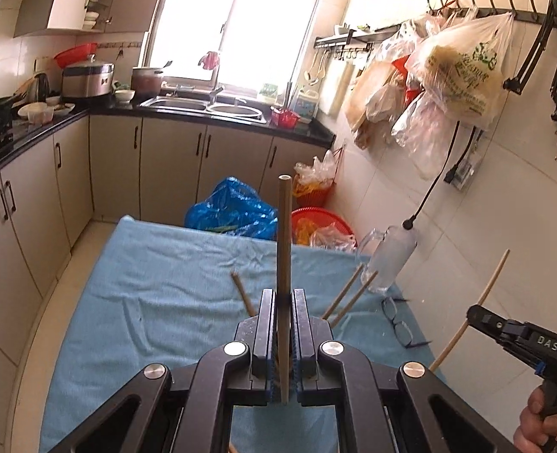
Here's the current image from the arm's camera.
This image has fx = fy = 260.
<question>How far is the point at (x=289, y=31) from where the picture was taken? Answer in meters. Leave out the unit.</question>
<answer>1.53</answer>
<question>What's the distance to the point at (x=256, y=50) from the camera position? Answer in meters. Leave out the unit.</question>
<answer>1.59</answer>
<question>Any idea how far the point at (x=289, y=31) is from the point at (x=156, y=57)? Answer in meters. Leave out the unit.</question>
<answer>1.00</answer>
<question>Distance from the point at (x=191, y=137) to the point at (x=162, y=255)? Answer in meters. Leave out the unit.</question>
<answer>1.00</answer>
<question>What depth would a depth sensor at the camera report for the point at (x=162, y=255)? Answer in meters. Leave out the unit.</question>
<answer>0.50</answer>
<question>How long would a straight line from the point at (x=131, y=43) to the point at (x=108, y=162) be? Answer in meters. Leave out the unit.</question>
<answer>0.91</answer>
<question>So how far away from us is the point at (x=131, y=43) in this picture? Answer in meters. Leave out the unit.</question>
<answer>1.29</answer>
